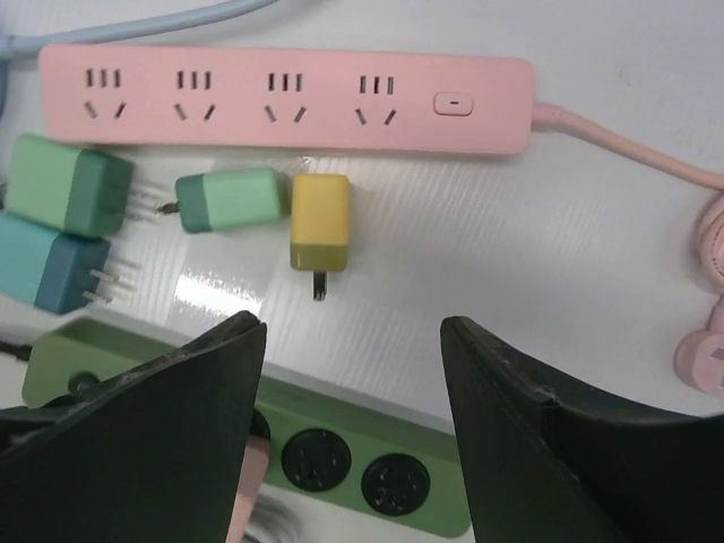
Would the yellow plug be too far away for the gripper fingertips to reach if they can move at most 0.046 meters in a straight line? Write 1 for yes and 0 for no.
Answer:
1
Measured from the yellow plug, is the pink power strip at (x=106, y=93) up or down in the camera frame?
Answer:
Up
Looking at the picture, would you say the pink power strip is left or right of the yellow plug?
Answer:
Left
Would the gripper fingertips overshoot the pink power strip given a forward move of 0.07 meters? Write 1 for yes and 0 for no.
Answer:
0
